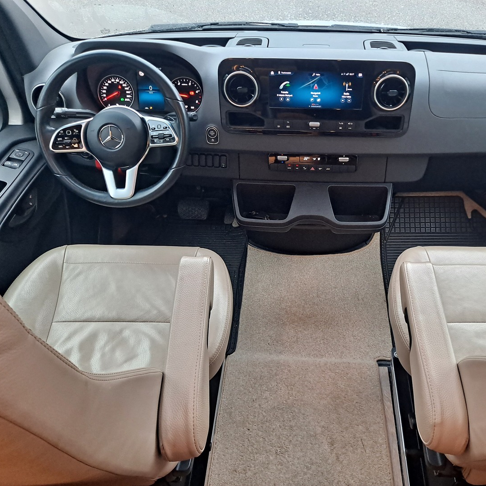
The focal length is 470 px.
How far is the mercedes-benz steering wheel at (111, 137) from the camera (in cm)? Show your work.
Opposite edges: (113, 50), (113, 207)
Real size: about 39.7 cm
Size in the image = 207 - 50 = 157 px
Depth = focal length * real size / size in the image = 470 * 39.7 / 157 = 118.8 cm
